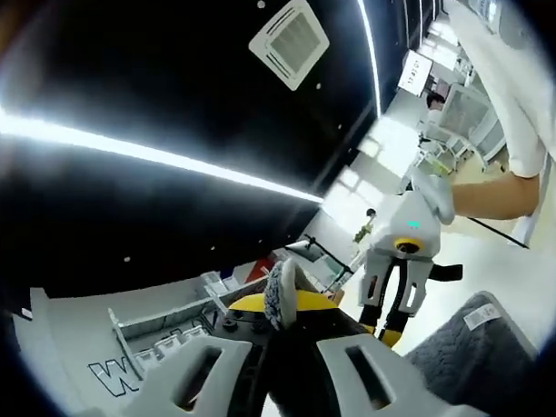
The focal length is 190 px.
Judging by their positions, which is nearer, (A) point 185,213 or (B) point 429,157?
(A) point 185,213

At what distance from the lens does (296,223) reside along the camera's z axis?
5.515 m

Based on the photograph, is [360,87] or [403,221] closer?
[403,221]

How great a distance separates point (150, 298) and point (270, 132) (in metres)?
3.068

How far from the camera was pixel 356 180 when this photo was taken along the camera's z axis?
17.007ft

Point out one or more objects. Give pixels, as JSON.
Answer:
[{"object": "white short sleeve", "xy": [517, 97]}]

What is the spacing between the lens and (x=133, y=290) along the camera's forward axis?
2142 mm

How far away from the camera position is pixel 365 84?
3195 mm

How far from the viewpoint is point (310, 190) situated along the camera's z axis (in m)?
4.773

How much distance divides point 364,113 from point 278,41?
3.543 metres

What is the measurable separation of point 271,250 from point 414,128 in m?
5.431

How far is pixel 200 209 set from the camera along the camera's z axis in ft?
8.268

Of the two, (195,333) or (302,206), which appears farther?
(302,206)

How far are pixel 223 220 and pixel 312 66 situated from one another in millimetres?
2706

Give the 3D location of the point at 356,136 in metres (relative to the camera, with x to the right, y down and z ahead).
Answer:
(2.123, -1.939, 4.635)

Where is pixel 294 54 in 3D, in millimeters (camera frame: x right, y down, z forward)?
(180, -1714, 1619)

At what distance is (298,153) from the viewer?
3.333 meters

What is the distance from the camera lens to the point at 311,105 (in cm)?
265.8
